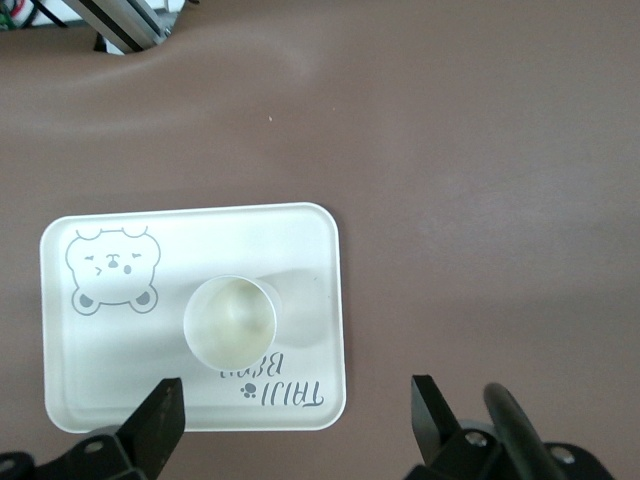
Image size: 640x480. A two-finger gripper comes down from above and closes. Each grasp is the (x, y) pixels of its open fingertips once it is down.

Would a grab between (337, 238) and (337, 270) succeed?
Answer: No

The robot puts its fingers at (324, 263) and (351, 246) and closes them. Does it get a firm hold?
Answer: Yes

